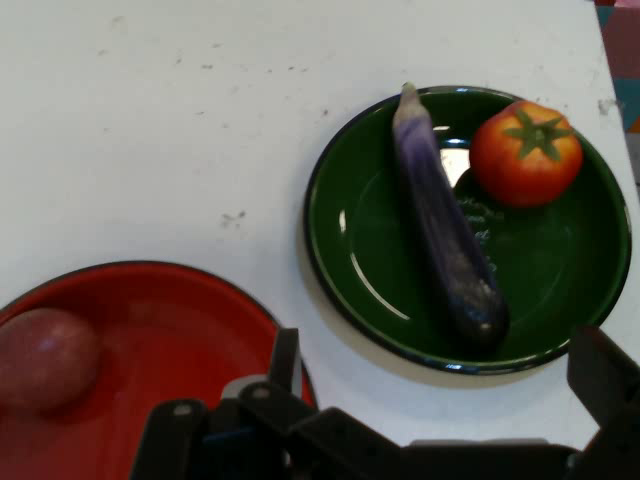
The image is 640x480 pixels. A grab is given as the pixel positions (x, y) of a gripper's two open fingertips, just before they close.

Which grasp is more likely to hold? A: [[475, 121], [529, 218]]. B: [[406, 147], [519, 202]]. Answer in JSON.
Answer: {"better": "A", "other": "finger_hits_object"}

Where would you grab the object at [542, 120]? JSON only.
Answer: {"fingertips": [[462, 137], [581, 186]]}

